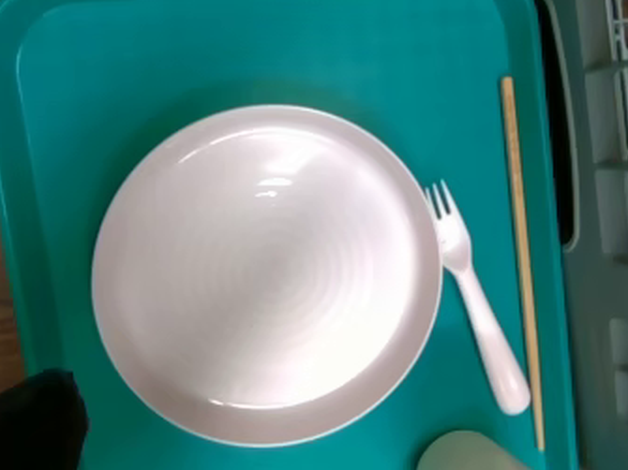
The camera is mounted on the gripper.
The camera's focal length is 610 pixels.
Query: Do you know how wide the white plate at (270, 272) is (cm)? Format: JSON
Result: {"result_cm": 18.6}
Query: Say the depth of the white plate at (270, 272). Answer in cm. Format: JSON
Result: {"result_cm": 34.4}
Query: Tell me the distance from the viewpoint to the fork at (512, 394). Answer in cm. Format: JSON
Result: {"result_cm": 37.9}
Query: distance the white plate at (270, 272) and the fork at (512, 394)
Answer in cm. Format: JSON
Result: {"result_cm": 16.9}
